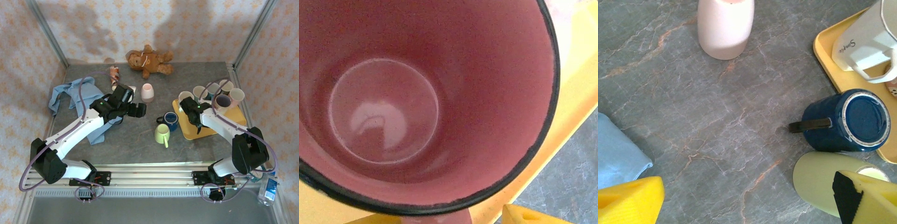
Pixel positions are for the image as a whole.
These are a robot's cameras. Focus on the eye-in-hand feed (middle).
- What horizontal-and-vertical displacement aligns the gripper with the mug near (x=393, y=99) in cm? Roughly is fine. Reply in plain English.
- The horizontal and vertical correction to target the mug near (x=393, y=99) is 4 cm to the left and 2 cm up.
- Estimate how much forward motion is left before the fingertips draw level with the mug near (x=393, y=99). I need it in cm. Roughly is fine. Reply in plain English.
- The remaining forward travel before the fingers are even with the mug near (x=393, y=99) is 6 cm.
